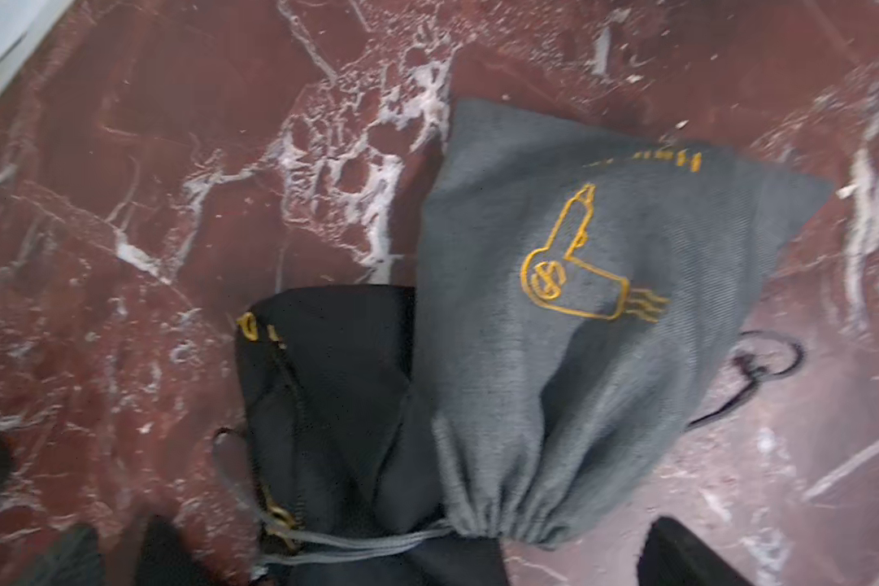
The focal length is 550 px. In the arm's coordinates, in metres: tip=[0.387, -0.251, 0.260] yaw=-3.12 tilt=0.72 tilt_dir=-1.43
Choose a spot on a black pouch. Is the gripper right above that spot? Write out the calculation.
Black pouch: at (336, 423)
Going straight down, the gripper lands at: (401, 452)
Offset right in the picture ≈ -0.028 m
Offset up in the picture ≈ 0.009 m
Picture right, in the arm's axes = (cos(yaw), sin(yaw)) = (cos(-3.12), sin(-3.12)) = (-1.000, -0.022)
Picture up, in the arm's axes = (-sin(yaw), cos(yaw)) = (0.022, -1.000)
Move = offset right * picture right + offset up * picture up = -0.028 * (-1.000, -0.022) + 0.009 * (0.022, -1.000) = (0.028, -0.008) m
Goal = tip + move = (0.387, -0.251) + (0.028, -0.008) = (0.415, -0.259) m
Distance to move = sqrt(0.028^2 + (-0.008)^2) = 0.029 m
Lined up (within 0.02 m)? 0.029 >= 0.02, so no
